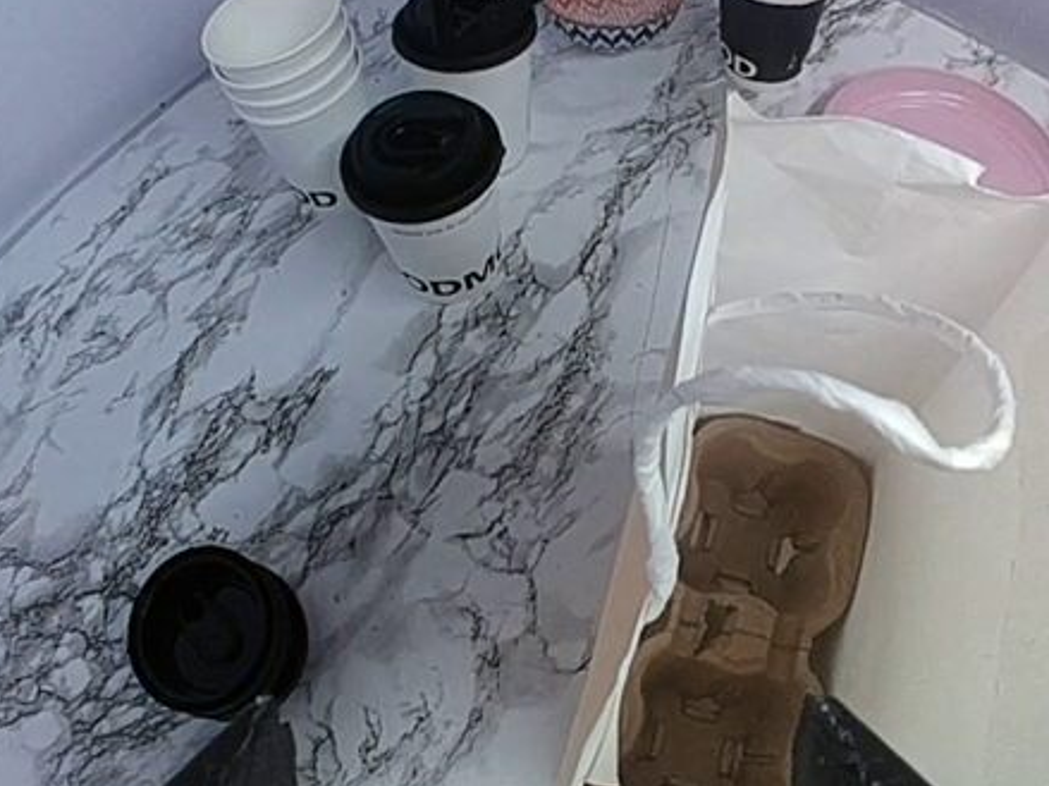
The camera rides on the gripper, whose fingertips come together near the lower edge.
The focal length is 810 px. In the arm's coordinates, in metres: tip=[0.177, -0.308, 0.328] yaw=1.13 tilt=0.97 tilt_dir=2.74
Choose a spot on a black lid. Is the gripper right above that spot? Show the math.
Black lid: pixel (426, 151)
Going straight down, the gripper lands at: (582, 757)
Error right in the picture ~ -0.069 m
Error up in the picture ~ 0.288 m
Picture right, in the arm's axes = (cos(yaw), sin(yaw)) = (cos(1.13), sin(1.13)) = (0.427, 0.904)
Picture up, in the arm's axes = (-sin(yaw), cos(yaw)) = (-0.904, 0.427)
Move = error right * picture right + error up * picture up = -0.069 * (0.427, 0.904) + 0.288 * (-0.904, 0.427) = (-0.290, 0.061) m
Target = tip + move = (0.177, -0.308) + (-0.290, 0.061) = (-0.113, -0.247) m
Distance to move = sqrt((-0.290)**2 + 0.061**2) = 0.296 m
Lined up (within 0.02 m)? 0.296 >= 0.02, so no
